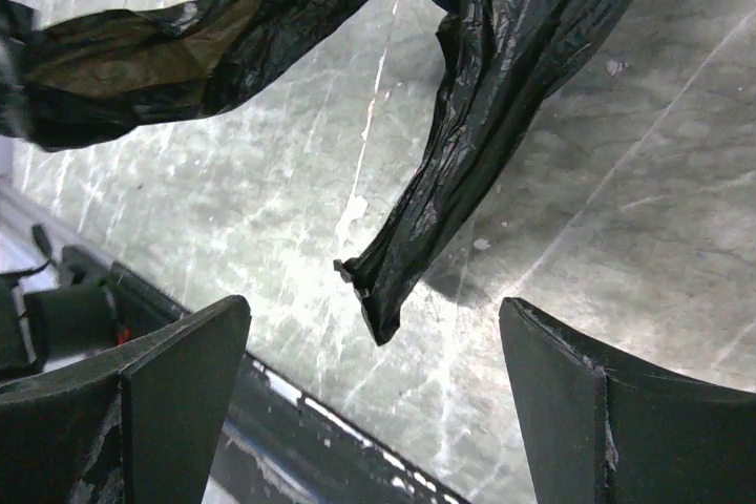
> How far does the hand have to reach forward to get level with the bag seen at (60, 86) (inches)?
Something like 1.3in.
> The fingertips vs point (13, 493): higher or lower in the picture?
In the picture, the fingertips appear higher than point (13, 493).
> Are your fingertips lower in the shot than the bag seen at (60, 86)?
Yes.
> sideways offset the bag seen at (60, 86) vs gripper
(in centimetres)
My estimate is 8.6cm to the left.
